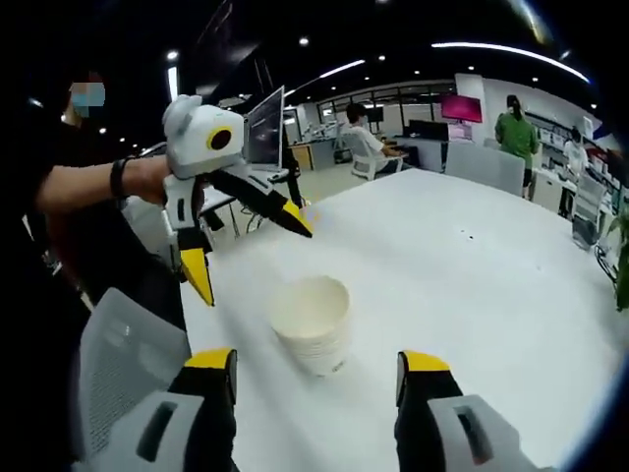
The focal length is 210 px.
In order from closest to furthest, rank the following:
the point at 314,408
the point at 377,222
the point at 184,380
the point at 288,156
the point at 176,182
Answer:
the point at 184,380 < the point at 176,182 < the point at 314,408 < the point at 377,222 < the point at 288,156

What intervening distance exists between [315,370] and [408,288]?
0.20m

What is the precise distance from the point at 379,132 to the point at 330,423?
5616 millimetres

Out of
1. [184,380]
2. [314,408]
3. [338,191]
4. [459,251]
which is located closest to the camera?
[184,380]

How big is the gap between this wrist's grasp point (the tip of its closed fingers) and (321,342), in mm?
31

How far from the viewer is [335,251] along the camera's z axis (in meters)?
0.44

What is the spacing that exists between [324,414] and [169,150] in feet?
1.03

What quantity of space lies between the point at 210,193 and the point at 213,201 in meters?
0.14

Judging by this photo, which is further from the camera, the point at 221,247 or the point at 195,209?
the point at 221,247

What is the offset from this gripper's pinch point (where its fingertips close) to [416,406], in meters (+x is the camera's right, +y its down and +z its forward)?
(0.027, 0.003, -0.073)

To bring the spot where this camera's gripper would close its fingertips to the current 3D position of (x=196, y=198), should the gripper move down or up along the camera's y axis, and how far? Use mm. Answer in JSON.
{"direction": "up", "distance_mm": 111}

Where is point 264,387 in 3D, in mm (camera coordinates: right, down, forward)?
(-62, 166, 210)

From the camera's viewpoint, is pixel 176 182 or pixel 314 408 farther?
pixel 314 408

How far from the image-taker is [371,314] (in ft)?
0.94

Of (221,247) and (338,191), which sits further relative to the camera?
(338,191)

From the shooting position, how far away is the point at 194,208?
174 millimetres

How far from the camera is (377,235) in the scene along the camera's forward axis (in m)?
0.46

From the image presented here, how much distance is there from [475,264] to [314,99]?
626.3cm

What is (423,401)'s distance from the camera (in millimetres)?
56

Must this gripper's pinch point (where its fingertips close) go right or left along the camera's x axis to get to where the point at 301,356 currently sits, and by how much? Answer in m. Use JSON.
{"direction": "left", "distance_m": 0.024}

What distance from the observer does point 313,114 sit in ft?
16.35

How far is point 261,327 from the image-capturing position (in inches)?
11.64

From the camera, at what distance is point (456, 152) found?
781mm

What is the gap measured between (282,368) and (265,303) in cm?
12.9

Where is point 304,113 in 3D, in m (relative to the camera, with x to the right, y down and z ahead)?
(-0.324, -3.976, 4.953)

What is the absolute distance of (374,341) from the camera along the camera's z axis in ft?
0.80

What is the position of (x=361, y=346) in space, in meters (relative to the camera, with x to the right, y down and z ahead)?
(0.059, 0.121, 0.243)
